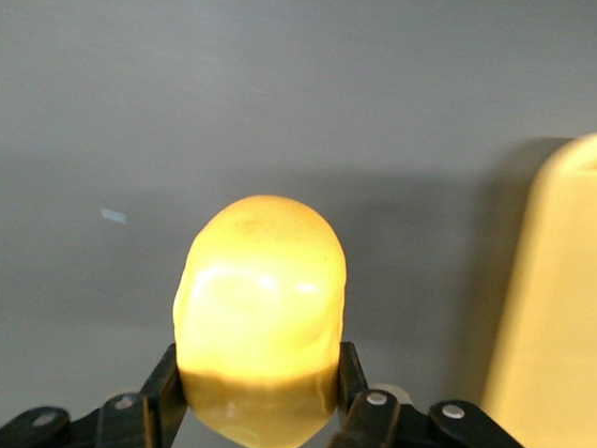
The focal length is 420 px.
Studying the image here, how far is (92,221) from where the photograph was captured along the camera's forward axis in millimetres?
266

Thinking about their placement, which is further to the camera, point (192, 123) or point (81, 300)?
point (81, 300)

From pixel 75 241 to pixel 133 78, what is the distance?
0.370ft

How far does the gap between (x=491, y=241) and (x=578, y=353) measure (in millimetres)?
105

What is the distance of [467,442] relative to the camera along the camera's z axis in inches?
3.80

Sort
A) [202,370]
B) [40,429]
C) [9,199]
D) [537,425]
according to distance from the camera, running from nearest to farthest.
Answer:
[40,429], [202,370], [9,199], [537,425]

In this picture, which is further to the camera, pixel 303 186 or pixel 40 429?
pixel 303 186

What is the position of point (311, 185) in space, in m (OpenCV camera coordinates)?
(0.008, -0.024, 0.260)

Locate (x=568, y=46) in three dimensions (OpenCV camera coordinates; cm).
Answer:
(15.5, -10.2, 23.9)

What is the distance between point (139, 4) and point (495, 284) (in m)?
0.280

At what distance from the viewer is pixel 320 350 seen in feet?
0.433

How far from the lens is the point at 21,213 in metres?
0.264

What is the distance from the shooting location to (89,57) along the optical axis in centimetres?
23.9

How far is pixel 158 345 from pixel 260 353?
19.1cm

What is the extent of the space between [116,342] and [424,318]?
0.217m

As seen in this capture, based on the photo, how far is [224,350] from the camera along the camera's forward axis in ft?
0.425

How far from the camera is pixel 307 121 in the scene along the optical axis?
0.250 meters

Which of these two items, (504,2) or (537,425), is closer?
(504,2)

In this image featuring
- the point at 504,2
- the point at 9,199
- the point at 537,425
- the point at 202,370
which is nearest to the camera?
the point at 202,370

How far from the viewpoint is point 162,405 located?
124 mm

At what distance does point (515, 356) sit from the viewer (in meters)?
0.261

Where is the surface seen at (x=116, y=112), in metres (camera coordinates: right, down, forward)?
(-0.110, -0.067, 0.247)

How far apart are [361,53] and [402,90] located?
3.2 centimetres
